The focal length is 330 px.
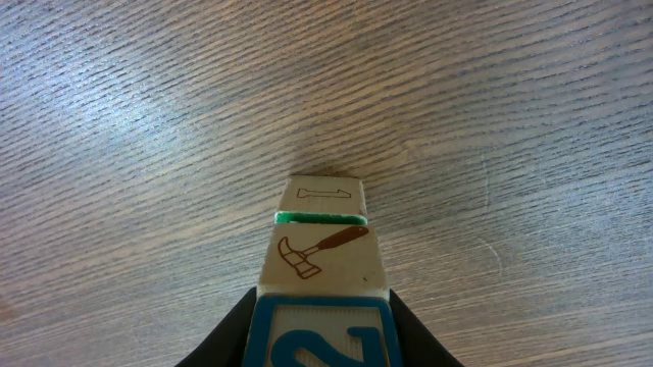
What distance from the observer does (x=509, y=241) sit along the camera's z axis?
5.52 inches

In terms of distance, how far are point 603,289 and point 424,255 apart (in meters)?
0.084

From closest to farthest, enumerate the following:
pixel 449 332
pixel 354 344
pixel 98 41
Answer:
pixel 354 344
pixel 98 41
pixel 449 332

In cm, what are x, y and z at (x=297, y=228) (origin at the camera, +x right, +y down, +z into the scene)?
(-0.8, 1.3, 9.7)

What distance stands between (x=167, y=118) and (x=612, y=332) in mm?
224

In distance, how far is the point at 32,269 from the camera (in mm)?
160

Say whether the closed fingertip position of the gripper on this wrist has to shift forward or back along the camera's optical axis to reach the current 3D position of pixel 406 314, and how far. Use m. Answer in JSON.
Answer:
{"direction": "back", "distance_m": 0.020}

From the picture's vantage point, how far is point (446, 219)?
0.138 m

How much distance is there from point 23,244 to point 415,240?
0.594 feet

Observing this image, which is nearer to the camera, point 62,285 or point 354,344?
point 354,344

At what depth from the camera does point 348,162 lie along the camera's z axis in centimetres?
12.9

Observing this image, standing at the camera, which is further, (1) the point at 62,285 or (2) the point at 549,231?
(1) the point at 62,285

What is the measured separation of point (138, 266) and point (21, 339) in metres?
0.095

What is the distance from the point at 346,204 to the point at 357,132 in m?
0.030

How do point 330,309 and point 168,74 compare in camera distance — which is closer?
point 330,309

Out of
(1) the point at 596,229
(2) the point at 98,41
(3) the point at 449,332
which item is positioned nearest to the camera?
(2) the point at 98,41

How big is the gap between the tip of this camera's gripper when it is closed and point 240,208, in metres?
0.062

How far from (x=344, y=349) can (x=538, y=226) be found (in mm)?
111

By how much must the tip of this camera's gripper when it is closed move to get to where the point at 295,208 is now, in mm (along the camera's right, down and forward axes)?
(-9, -27, 11)

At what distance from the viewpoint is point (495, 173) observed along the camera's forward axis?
0.421 ft

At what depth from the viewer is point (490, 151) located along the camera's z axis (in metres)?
0.125

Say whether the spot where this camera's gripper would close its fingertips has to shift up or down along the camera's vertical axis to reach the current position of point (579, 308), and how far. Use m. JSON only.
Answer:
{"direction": "down", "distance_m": 0.024}

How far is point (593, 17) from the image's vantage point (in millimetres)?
105

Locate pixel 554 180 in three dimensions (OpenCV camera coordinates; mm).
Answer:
(90, -1, 128)

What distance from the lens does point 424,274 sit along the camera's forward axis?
0.149 meters

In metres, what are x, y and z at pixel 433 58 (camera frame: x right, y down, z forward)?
(0.037, -0.042, 0.112)

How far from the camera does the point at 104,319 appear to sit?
172mm
